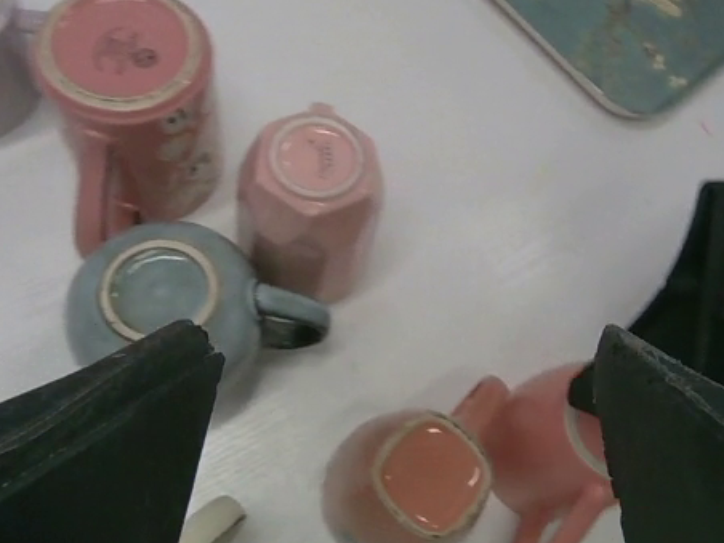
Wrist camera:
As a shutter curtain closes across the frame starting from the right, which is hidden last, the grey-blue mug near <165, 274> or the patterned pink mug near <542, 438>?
the grey-blue mug
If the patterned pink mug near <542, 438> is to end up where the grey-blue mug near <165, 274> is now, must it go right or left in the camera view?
left
